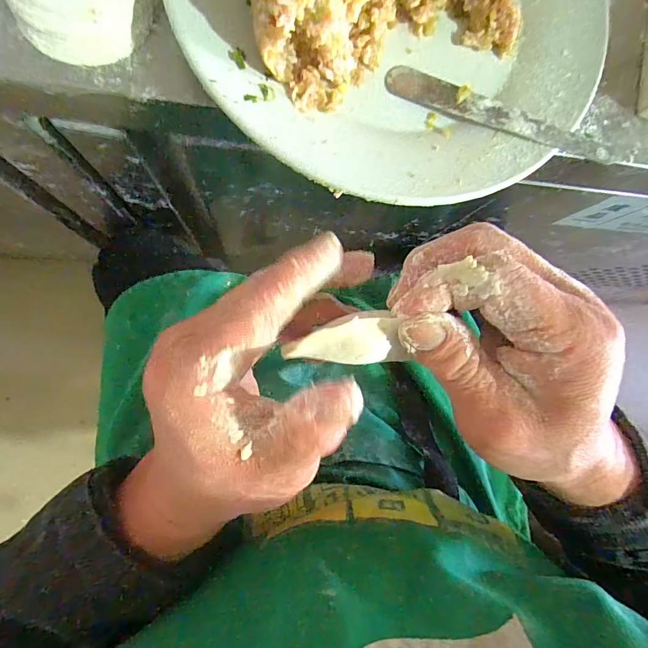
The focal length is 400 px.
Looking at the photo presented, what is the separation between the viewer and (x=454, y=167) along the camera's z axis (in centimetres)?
25.6

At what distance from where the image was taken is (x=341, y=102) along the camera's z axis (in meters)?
0.258

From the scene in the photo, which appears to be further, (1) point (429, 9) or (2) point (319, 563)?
(1) point (429, 9)

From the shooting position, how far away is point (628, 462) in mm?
195

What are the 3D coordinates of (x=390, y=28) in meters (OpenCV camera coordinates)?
(0.044, -0.197, 0.268)

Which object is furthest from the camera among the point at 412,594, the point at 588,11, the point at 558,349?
the point at 588,11

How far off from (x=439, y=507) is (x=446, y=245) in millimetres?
150

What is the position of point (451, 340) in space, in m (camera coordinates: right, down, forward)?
(0.051, 0.006, 0.161)

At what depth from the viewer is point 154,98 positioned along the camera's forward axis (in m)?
0.253

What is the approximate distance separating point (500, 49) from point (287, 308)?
257 mm

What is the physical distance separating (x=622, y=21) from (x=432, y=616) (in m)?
0.451

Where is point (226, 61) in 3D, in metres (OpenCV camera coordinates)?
(-0.057, -0.154, 0.235)

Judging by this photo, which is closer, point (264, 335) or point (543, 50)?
point (264, 335)

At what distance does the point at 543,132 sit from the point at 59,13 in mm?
304

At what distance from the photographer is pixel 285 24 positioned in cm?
21.4

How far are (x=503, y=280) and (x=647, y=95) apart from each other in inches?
11.14

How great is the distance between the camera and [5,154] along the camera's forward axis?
1.179 feet

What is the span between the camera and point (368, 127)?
0.858 feet

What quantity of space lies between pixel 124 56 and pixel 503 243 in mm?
255

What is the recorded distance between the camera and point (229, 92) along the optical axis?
0.231 m

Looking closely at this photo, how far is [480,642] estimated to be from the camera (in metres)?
0.149

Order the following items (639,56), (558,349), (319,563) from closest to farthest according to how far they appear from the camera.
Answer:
(558,349), (319,563), (639,56)

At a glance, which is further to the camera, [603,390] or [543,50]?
[543,50]
